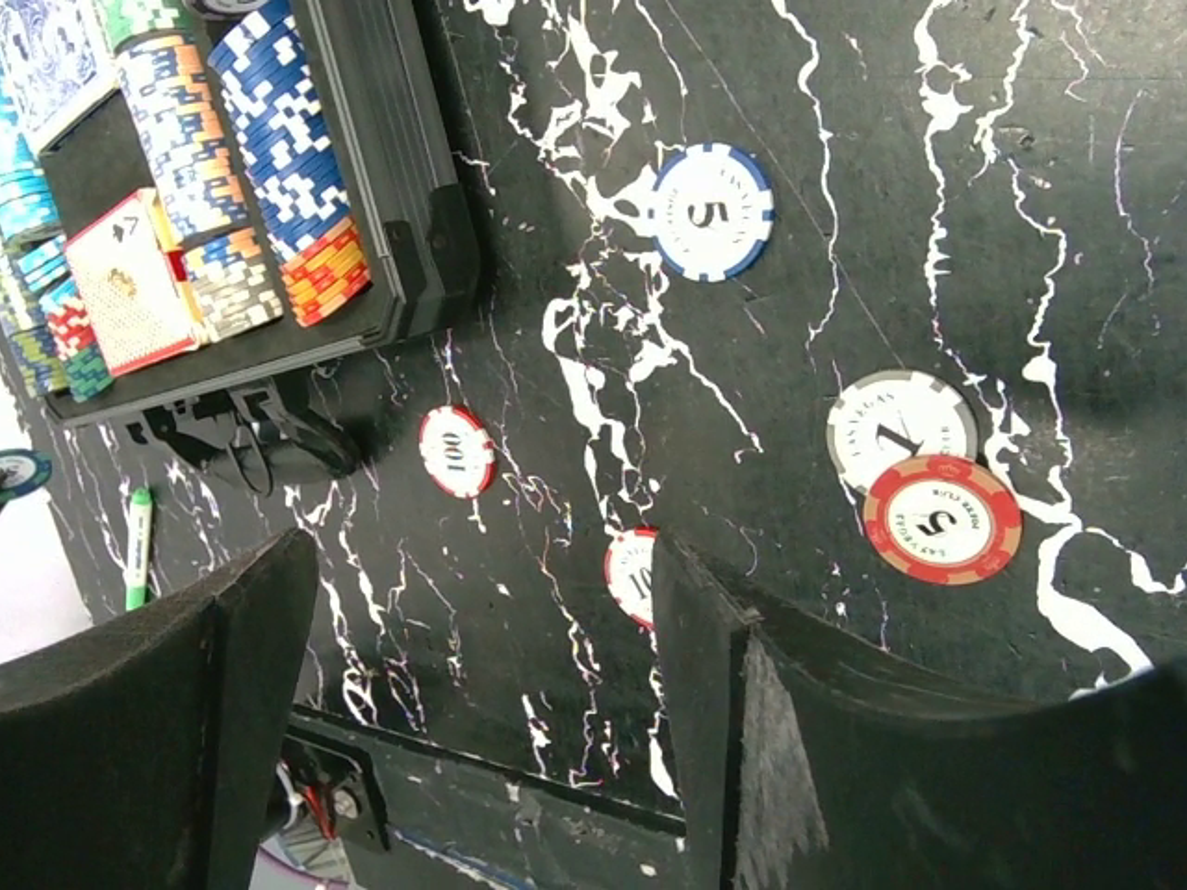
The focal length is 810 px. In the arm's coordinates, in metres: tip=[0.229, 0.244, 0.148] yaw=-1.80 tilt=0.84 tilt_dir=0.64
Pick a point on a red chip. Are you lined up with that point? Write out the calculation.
Red chip: pixel (943, 518)
Where the gripper would land if lowered vertically: (773, 387)
Offset right in the image ≈ 0.053 m
Offset up in the image ≈ -0.027 m
Image right, in the arm's axes = (cos(yaw), sin(yaw)) = (cos(-1.80), sin(-1.80)) = (-0.227, -0.974)
Image up, in the arm's axes = (-sin(yaw), cos(yaw)) = (0.974, -0.227)
Move = offset right × image right + offset up × image up = 0.053 × (-0.227, -0.974) + (-0.027) × (0.974, -0.227) = (-0.038, -0.045) m
Target = tip + move = (0.229, 0.244) + (-0.038, -0.045) = (0.191, 0.199) m
Distance to move = √((-0.038)² + (-0.045)²) = 0.059 m
Lined up (within 0.02 m)? 0.059 ≥ 0.02, so no
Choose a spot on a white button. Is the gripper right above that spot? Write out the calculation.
White button: pixel (902, 429)
Where the gripper would land if lowered vertically: (773, 387)
Offset right in the image ≈ 0.039 m
Offset up in the image ≈ -0.004 m
Image right, in the arm's axes = (cos(yaw), sin(yaw)) = (cos(-1.80), sin(-1.80)) = (-0.227, -0.974)
Image up, in the arm's axes = (-sin(yaw), cos(yaw)) = (0.974, -0.227)
Move = offset right × image right + offset up × image up = 0.039 × (-0.227, -0.974) + (-0.004) × (0.974, -0.227) = (-0.013, -0.037) m
Target = tip + move = (0.229, 0.244) + (-0.013, -0.037) = (0.216, 0.207) m
Distance to move = √((-0.013)² + (-0.037)²) = 0.039 m
Lined up (within 0.02 m)? 0.039 ≥ 0.02, so no
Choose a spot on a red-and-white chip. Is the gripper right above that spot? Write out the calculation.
Red-and-white chip: pixel (459, 451)
Where the gripper would land if lowered vertically: (773, 387)
Offset right in the image ≈ -0.130 m
Offset up in the image ≈ -0.052 m
Image right, in the arm's axes = (cos(yaw), sin(yaw)) = (cos(-1.80), sin(-1.80)) = (-0.227, -0.974)
Image up, in the arm's axes = (-sin(yaw), cos(yaw)) = (0.974, -0.227)
Move = offset right × image right + offset up × image up = -0.130 × (-0.227, -0.974) + (-0.052) × (0.974, -0.227) = (-0.021, 0.138) m
Target = tip + move = (0.229, 0.244) + (-0.021, 0.138) = (0.208, 0.382) m
Distance to move = √((-0.021)² + 0.138²) = 0.140 m
Lined up (within 0.02 m)? 0.140 ≥ 0.02, so no
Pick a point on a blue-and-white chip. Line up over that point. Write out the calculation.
Blue-and-white chip: pixel (713, 212)
Where the gripper would land if lowered vertically: (773, 387)
Offset right in the image ≈ -0.023 m
Offset up in the image ≈ 0.050 m
Image right, in the arm's axes = (cos(yaw), sin(yaw)) = (cos(-1.80), sin(-1.80)) = (-0.227, -0.974)
Image up, in the arm's axes = (-sin(yaw), cos(yaw)) = (0.974, -0.227)
Move = offset right × image right + offset up × image up = -0.023 × (-0.227, -0.974) + 0.050 × (0.974, -0.227) = (0.054, 0.011) m
Target = tip + move = (0.229, 0.244) + (0.054, 0.011) = (0.283, 0.255) m
Distance to move = √(0.054² + 0.011²) = 0.055 m
Lined up before moving (within 0.02 m)? 0.055 ≥ 0.02, so no
